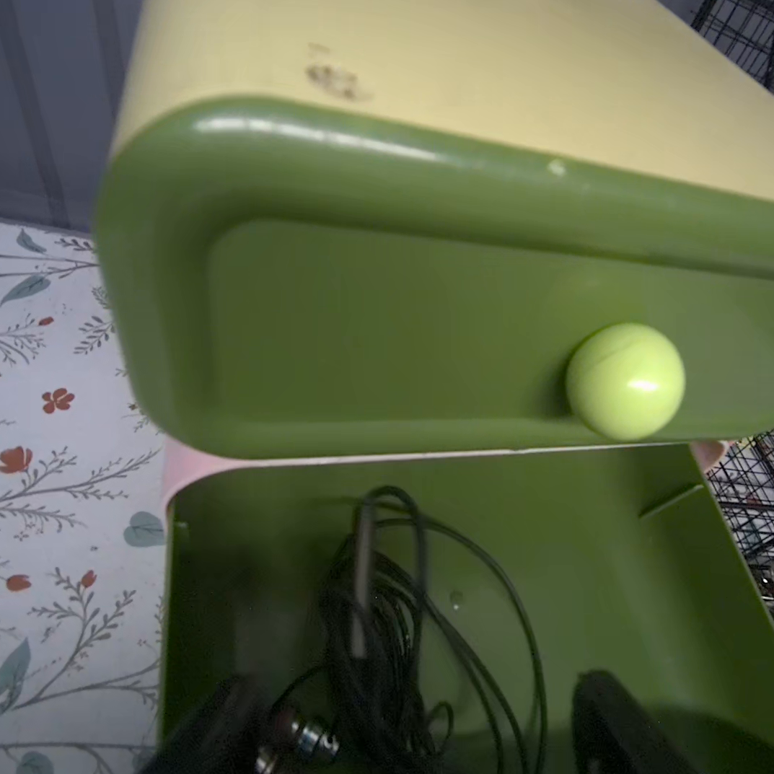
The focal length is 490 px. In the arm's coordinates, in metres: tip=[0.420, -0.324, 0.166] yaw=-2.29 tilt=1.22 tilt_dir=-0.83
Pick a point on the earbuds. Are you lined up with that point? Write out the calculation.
Earbuds: pixel (294, 747)
Spot straight below the gripper: (348, 762)
Error right in the picture ~ -0.018 m
Error up in the picture ~ 0.002 m
Picture right, in the arm's axes = (cos(yaw), sin(yaw)) = (cos(-2.29), sin(-2.29)) = (-0.659, -0.752)
Picture up, in the arm's axes = (-sin(yaw), cos(yaw)) = (0.752, -0.659)
Move = error right * picture right + error up * picture up = -0.018 * (-0.659, -0.752) + 0.002 * (0.752, -0.659) = (0.013, 0.012) m
New position = tip + move = (0.420, -0.324) + (0.013, 0.012) = (0.433, -0.312) m
Distance to move = sqrt(0.013**2 + 0.012**2) = 0.018 m
Lined up (within 0.02 m)? 0.018 < 0.02, so yes
